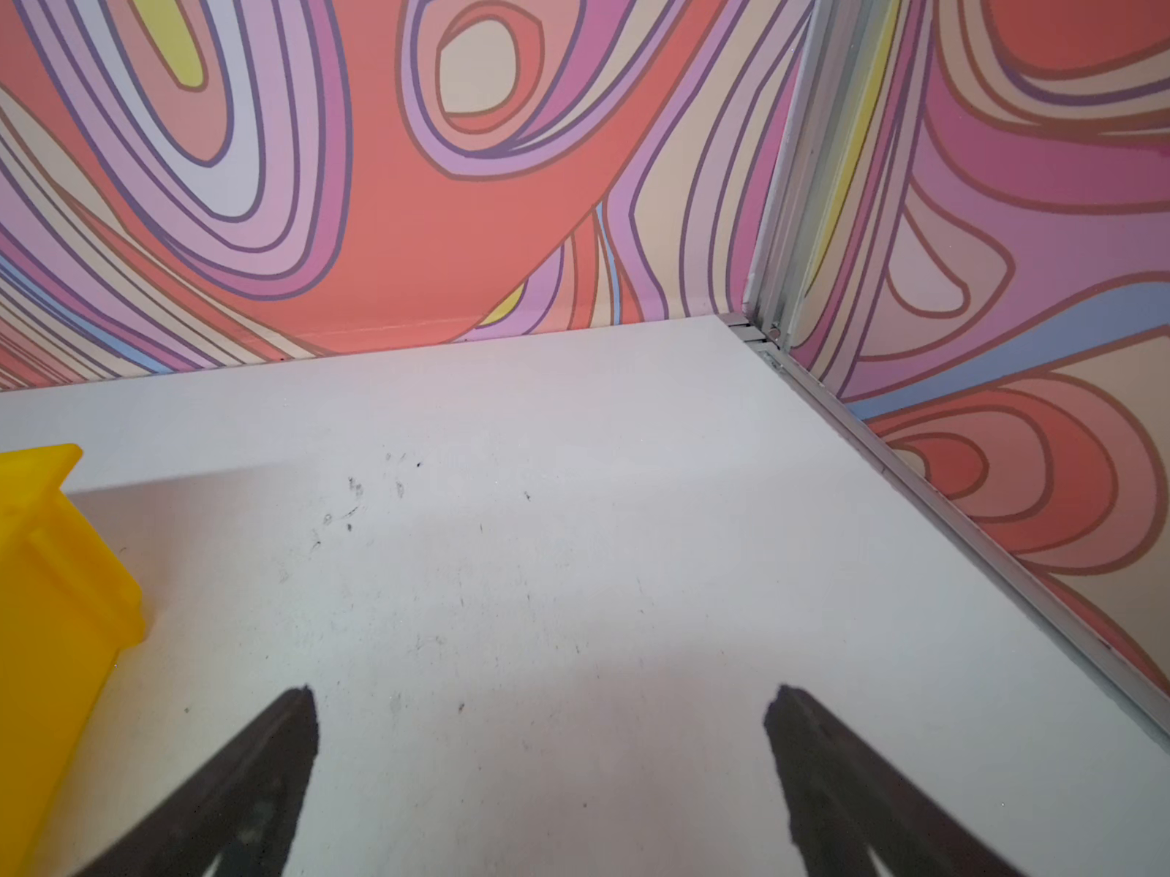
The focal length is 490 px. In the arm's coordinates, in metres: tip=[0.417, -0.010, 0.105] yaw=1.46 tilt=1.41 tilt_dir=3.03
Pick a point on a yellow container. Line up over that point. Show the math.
Yellow container: pixel (1, 598)
Going straight down, the gripper lands: below the picture
Offset right in the picture ≈ -0.169 m
Offset up in the picture ≈ 0.054 m
Picture right, in the arm's axes = (cos(yaw), sin(yaw)) = (cos(1.46), sin(1.46)) = (0.111, 0.994)
Picture up, in the arm's axes = (-sin(yaw), cos(yaw)) = (-0.994, 0.111)
Move = offset right * picture right + offset up * picture up = -0.169 * (0.111, 0.994) + 0.054 * (-0.994, 0.111) = (-0.072, -0.162) m
Target = tip + move = (0.417, -0.010) + (-0.072, -0.162) = (0.345, -0.172) m
Length of the move = sqrt((-0.072)^2 + (-0.162)^2) = 0.177 m
Already lined up (within 0.02 m)? 0.177 >= 0.02, so no
